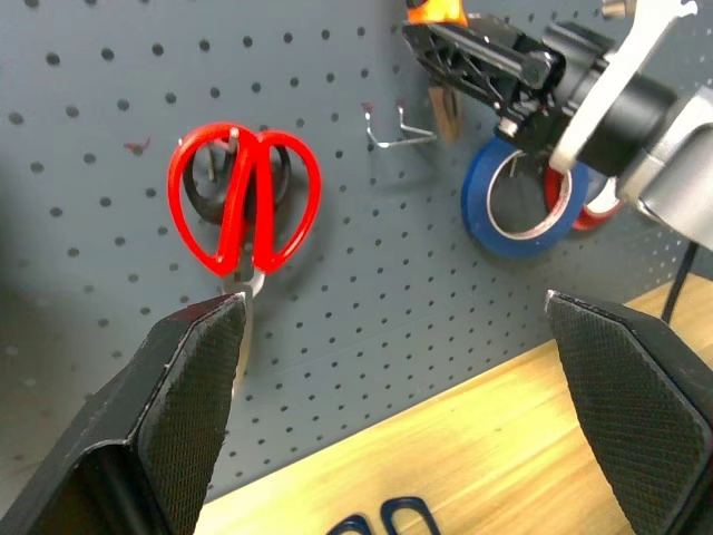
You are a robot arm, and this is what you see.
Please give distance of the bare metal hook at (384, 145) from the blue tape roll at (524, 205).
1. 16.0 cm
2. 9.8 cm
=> 1.
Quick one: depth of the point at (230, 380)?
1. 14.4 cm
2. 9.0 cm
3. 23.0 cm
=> 2.
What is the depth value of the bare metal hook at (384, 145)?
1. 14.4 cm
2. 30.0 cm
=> 2.
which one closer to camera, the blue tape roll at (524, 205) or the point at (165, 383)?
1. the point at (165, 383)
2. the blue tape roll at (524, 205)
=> 1.
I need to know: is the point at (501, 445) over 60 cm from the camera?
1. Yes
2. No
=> 2.
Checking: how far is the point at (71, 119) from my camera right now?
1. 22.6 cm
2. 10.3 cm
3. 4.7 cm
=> 1.
